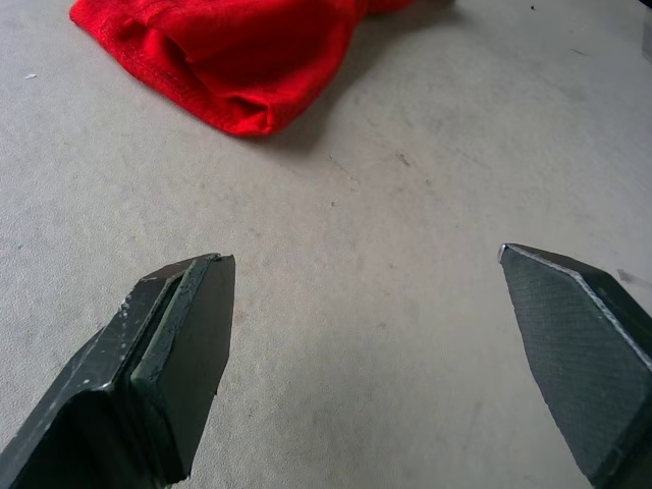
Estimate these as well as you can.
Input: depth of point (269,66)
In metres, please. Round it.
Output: 0.18 m
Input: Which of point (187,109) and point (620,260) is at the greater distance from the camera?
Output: point (620,260)
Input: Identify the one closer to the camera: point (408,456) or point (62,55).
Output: point (408,456)
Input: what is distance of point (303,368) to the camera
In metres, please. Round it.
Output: 0.13 m
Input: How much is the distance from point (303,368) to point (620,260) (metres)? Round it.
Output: 0.18 m
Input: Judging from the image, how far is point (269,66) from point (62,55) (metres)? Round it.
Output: 0.09 m
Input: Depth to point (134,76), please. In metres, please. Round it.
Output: 0.17 m
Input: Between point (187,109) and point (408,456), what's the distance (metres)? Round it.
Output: 0.16 m
